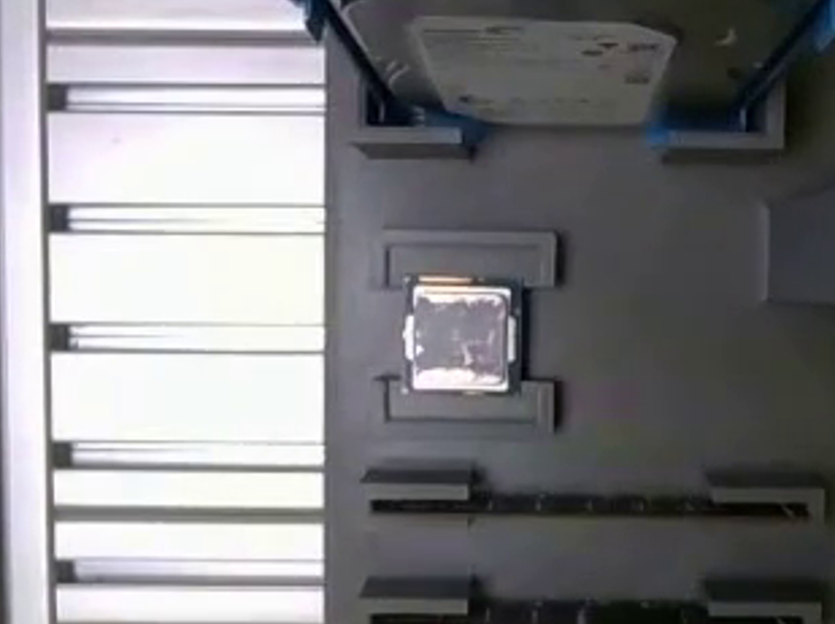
**Pulled directly away from the camera, would the hard drive lead the way ahead of the square chip @ (458, 339)? Return JSON.**
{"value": "no"}

**Taking the top-left corner as the origin, which would have the minimum y pixel coordinate, the hard drive or the square chip @ (458, 339)? Return JSON.**
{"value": "the hard drive"}

**Which direction, right or left, would you tug the hard drive to get it farther from the middle of the image? Return JSON.**
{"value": "right"}

**For someone standing behind the camera and looking the same way, is the hard drive to their left or right? Return JSON.**
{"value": "right"}

**If this photo were flipped top-to-bottom, on which side of centre would the gray tray @ (663, 312) be: left or right? Return JSON.**
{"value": "right"}

